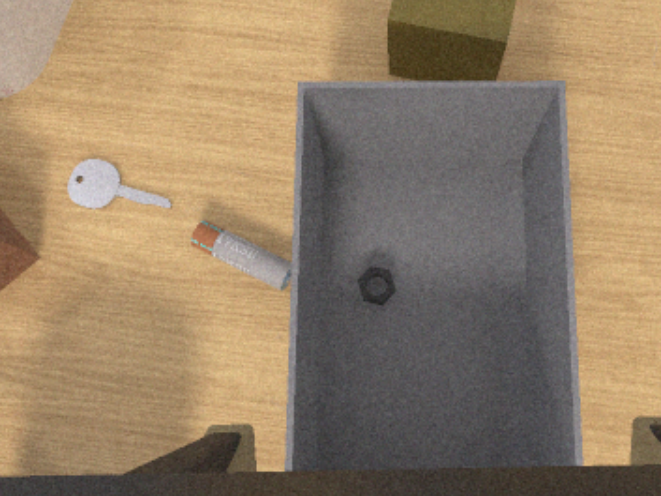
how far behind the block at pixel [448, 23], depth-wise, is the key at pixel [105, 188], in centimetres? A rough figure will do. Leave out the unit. 5
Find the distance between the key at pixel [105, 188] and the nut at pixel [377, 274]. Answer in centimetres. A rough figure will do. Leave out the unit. 14
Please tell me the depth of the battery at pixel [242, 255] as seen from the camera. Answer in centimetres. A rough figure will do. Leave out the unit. 32
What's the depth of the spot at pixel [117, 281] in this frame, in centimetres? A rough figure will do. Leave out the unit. 34
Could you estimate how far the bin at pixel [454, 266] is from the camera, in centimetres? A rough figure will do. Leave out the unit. 32
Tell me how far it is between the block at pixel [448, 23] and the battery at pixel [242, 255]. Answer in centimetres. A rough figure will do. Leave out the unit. 14
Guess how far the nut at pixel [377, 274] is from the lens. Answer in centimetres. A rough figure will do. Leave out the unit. 32
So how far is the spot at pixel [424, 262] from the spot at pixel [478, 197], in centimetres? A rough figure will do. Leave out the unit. 4
